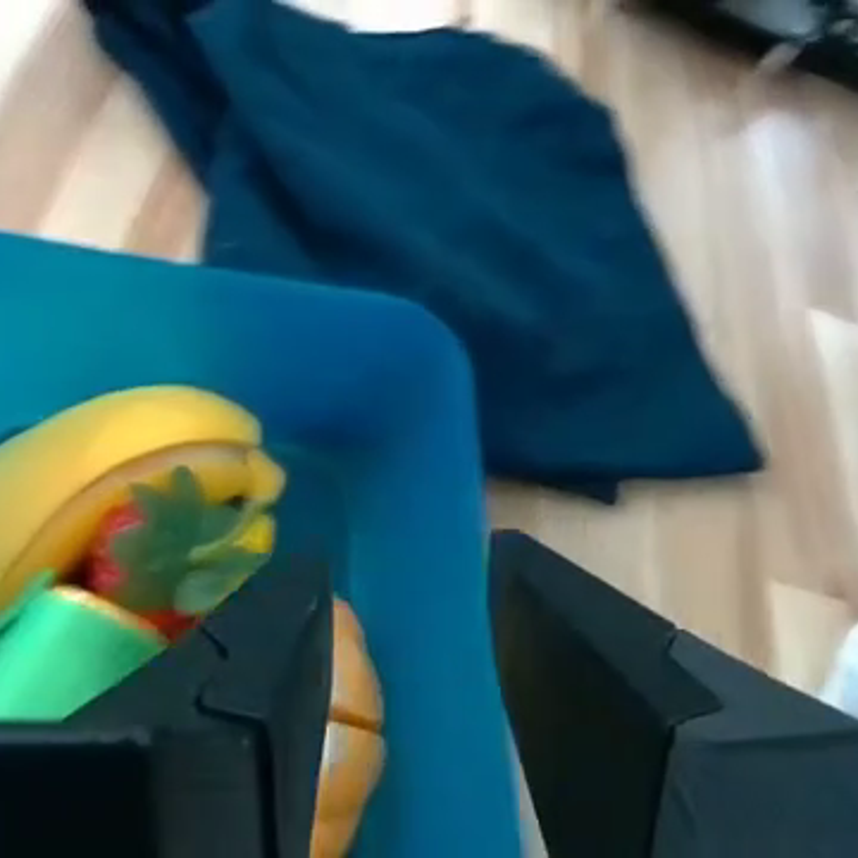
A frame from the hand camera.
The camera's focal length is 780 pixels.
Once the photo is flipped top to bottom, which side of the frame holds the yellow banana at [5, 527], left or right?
left
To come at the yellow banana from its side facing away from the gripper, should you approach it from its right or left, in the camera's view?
left
